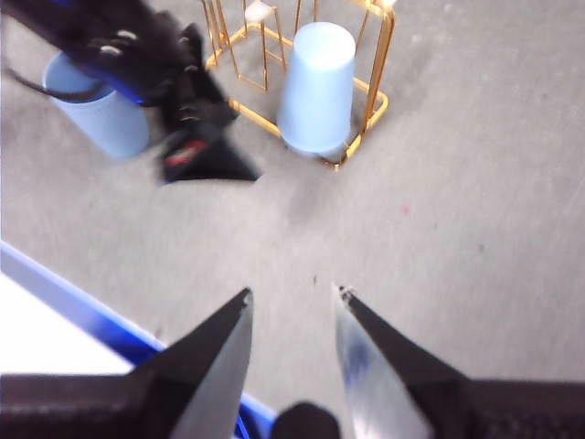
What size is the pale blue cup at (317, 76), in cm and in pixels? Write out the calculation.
True span ~ 12.9 cm
Opposite edges: (311, 154), (322, 22)
Span in pixels = sqrt((322 - 311)**2 + (154 - 22)**2) = 132 px
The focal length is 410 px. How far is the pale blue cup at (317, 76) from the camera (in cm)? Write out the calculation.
Depth = focal length * true span / span in pixels = 410 * 12.9 / 132 = 40.1 cm
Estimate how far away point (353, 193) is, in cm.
47.7
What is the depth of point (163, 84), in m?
0.298
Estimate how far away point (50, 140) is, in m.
0.491
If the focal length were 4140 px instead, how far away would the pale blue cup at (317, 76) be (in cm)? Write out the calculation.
Depth = focal length * true span / span in pixels = 4140 * 12.9 / 132 = 404.6 cm
